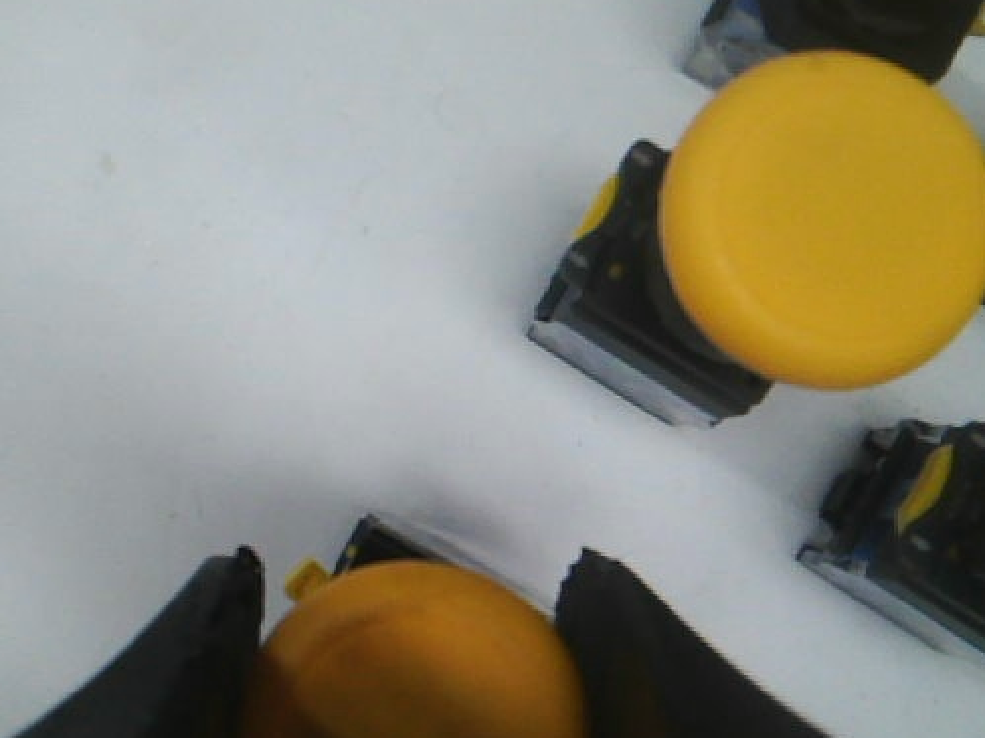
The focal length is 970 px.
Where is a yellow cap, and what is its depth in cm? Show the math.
Position in the image: (831, 218)
Opposite edges: (711, 103), (949, 341)
Size in pixels = √((949 − 711)² + (341 − 103)²) = 337 px
Real size ≈ 3.8 cm
Distance from the camera = focal length × real size / size in pixels = 970 × 3.8 / 337 = 10.9 cm
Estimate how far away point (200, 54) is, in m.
0.182
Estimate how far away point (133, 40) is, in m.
0.181
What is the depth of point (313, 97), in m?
0.183
